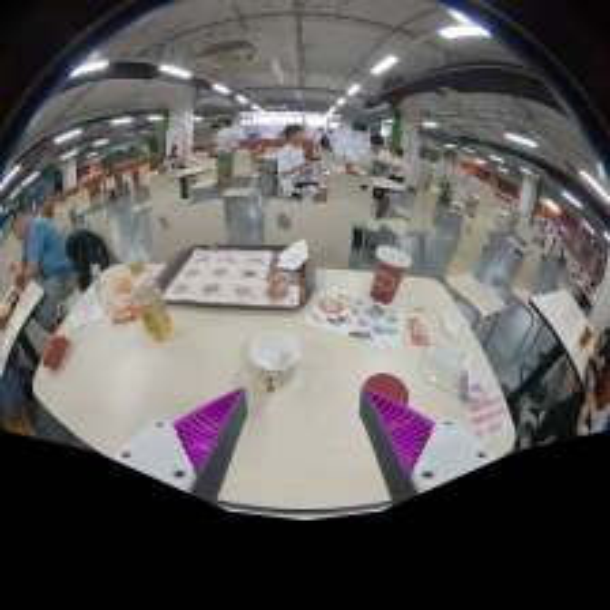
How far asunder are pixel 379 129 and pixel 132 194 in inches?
281.84

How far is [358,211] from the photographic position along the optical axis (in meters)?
1.715

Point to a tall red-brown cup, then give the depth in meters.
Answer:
(388, 276), 0.523 meters

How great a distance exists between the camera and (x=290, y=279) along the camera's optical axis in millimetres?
621

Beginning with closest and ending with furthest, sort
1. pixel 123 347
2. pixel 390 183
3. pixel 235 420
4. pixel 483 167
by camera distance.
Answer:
pixel 235 420
pixel 123 347
pixel 390 183
pixel 483 167

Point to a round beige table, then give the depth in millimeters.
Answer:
[300, 409], 354 millimeters

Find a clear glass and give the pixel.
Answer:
(447, 363)

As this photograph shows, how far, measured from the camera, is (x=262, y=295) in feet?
1.845

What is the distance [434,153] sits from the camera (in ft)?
17.677

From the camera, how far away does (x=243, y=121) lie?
5348mm

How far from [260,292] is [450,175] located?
6949 mm

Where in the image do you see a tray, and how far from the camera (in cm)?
(232, 276), 61.0 cm

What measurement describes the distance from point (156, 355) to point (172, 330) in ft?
0.235

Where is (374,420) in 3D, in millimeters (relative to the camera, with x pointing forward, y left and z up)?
(111, -36, -61)

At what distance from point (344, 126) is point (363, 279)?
24.335 ft

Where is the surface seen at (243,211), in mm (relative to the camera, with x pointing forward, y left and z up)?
(3210, 916, 1352)

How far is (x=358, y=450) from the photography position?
0.301 metres

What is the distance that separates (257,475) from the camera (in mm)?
261

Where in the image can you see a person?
(39,254)

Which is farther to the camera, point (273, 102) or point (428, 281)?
point (273, 102)

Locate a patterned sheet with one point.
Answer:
[355, 314]

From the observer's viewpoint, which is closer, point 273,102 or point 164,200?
point 164,200

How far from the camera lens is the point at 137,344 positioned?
41.0 cm
